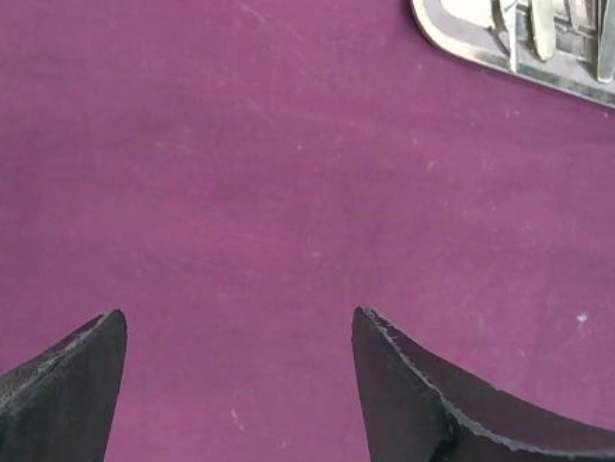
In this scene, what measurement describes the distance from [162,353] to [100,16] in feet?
0.543

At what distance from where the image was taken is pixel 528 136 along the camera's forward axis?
30.6 centimetres

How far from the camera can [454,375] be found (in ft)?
0.325

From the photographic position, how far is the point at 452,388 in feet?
0.303

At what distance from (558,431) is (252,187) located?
0.216 metres

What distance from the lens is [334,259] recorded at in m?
0.291

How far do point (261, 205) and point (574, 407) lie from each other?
0.773 feet

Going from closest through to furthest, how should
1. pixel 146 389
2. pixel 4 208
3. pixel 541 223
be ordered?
1. pixel 4 208
2. pixel 146 389
3. pixel 541 223

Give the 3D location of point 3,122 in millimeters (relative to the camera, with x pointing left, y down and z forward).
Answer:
(139, -49, 239)

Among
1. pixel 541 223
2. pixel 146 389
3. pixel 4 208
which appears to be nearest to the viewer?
pixel 4 208

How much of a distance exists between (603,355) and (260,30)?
28.0 centimetres

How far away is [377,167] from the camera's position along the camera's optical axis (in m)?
0.288

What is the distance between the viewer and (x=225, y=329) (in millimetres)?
283

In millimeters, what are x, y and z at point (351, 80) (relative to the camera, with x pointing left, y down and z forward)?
(-22, -75, 276)

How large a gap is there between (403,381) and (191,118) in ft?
0.635

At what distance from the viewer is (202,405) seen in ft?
0.943

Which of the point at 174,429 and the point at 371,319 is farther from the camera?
the point at 174,429

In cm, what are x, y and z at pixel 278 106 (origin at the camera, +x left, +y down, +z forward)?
(1.4, -6.2, 26.9)

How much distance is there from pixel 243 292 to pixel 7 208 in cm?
12.1

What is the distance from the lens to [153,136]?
257 millimetres

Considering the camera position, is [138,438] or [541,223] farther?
[541,223]

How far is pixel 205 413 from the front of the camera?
288 millimetres

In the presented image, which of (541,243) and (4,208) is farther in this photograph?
(541,243)
